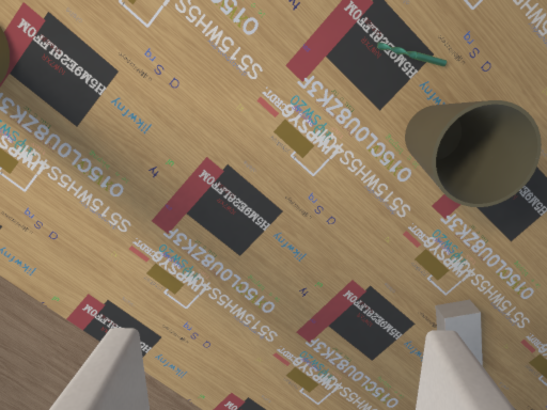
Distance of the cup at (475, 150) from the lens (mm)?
411 mm
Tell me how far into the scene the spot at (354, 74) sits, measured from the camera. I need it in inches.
16.5 in
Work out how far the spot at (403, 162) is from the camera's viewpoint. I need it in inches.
17.7 in
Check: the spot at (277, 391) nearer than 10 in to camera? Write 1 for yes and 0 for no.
0
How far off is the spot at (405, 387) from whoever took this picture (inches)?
21.6 in
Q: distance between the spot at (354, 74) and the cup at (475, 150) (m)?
0.144 m
